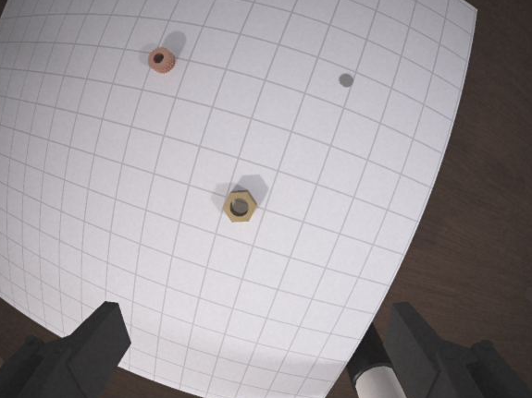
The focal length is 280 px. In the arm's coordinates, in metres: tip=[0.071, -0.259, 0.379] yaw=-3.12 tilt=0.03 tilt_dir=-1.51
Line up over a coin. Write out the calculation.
Coin: pixel (346, 80)
Going straight down, the gripper lands at: (268, 200)
Offset right in the image ≈ 0.105 m
Offset up in the image ≈ 0.162 m
Image right, in the arm's axes = (cos(yaw), sin(yaw)) = (cos(-3.12), sin(-3.12)) = (-1.000, -0.022)
Image up, in the arm's axes = (-sin(yaw), cos(yaw)) = (0.022, -1.000)
Move = offset right * image right + offset up * image up = 0.105 * (-1.000, -0.022) + 0.162 * (0.022, -1.000) = (-0.101, -0.164) m
Goal = tip + move = (0.071, -0.259) + (-0.101, -0.164) = (-0.030, -0.423) m
Length of the move = sqrt((-0.101)^2 + (-0.164)^2) = 0.193 m
Lined up before moving (within 0.02 m)? 0.193 >= 0.02, so no
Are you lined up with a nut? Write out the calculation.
Nut: pixel (235, 214)
Going straight down, the gripper lands at: (268, 200)
Offset right in the image ≈ -0.043 m
Offset up in the image ≈ -0.016 m
Image right, in the arm's axes = (cos(yaw), sin(yaw)) = (cos(-3.12), sin(-3.12)) = (-1.000, -0.022)
Image up, in the arm's axes = (-sin(yaw), cos(yaw)) = (0.022, -1.000)
Move = offset right * image right + offset up * image up = -0.043 * (-1.000, -0.022) + (-0.016) * (0.022, -1.000) = (0.043, 0.017) m
Goal = tip + move = (0.071, -0.259) + (0.043, 0.017) = (0.114, -0.242) m
Length of the move = sqrt(0.043^2 + 0.017^2) = 0.046 m
Lined up (within 0.02 m)? 0.046 >= 0.02, so no
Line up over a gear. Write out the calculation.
Gear: pixel (158, 57)
Going straight down, the gripper lands at: (268, 200)
Offset right in the image ≈ -0.148 m
Offset up in the image ≈ 0.203 m
Image right, in the arm's axes = (cos(yaw), sin(yaw)) = (cos(-3.12), sin(-3.12)) = (-1.000, -0.022)
Image up, in the arm's axes = (-sin(yaw), cos(yaw)) = (0.022, -1.000)
Move = offset right * image right + offset up * image up = -0.148 * (-1.000, -0.022) + 0.203 * (0.022, -1.000) = (0.152, -0.200) m
Goal = tip + move = (0.071, -0.259) + (0.152, -0.200) = (0.223, -0.459) m
Length of the move = sqrt(0.152^2 + (-0.200)^2) = 0.251 m
Lined up before moving (within 0.02 m)? 0.251 >= 0.02, so no
